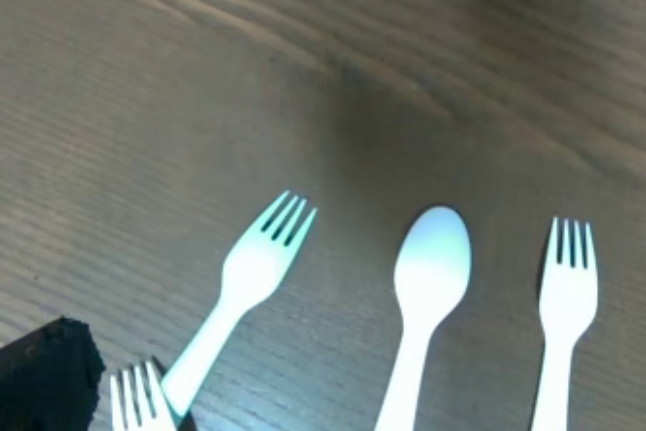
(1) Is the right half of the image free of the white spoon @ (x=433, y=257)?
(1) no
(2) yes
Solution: (1) no
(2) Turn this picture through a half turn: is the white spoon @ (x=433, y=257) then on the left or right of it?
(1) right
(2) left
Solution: (2) left
